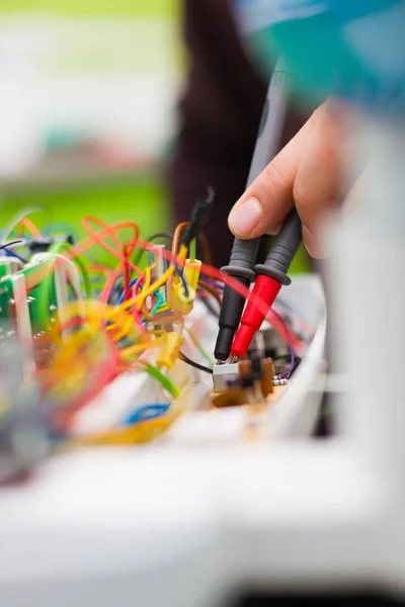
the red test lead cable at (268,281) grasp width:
1.4 centimeters.
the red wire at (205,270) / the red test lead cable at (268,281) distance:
4.0 centimeters.
